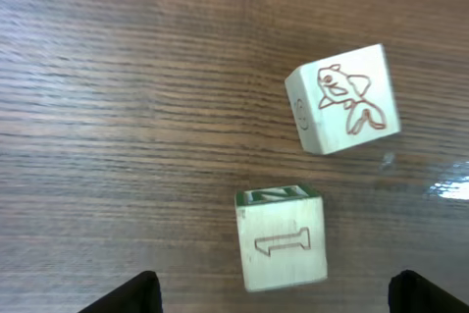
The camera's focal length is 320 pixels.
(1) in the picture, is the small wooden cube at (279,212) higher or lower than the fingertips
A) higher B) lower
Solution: A) higher
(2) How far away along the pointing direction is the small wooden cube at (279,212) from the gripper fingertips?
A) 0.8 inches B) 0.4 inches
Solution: A) 0.8 inches
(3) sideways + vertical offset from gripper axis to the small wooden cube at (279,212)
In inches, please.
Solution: Right by 0.0 inches, up by 0.5 inches.
